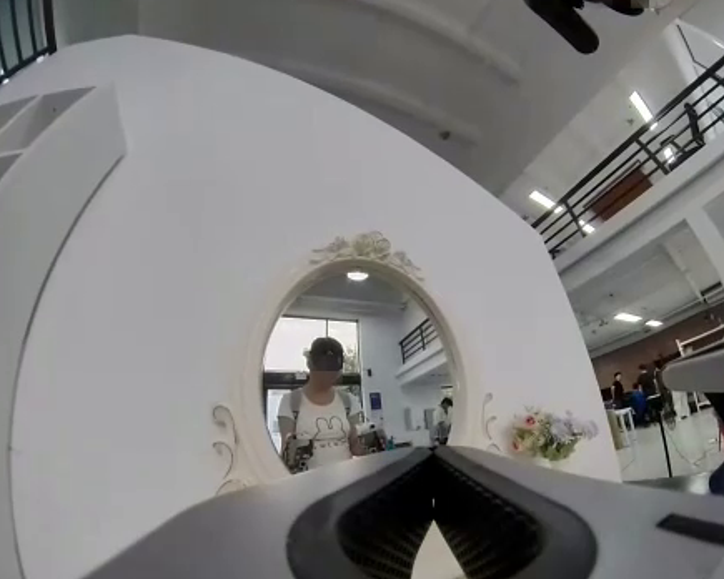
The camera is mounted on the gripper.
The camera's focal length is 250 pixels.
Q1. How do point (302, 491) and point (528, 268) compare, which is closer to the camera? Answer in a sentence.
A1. I'd say point (302, 491).

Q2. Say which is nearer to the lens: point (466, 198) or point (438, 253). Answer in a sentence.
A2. That would be point (438, 253).

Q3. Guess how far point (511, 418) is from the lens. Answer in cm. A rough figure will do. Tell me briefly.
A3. Close to 55 cm.

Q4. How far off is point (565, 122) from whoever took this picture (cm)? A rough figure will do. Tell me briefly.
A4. Roughly 303 cm from the viewpoint.

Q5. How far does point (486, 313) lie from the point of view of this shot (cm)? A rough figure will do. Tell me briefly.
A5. Roughly 73 cm.

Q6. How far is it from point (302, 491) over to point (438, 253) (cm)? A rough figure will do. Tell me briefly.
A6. Straight line: 81 cm.

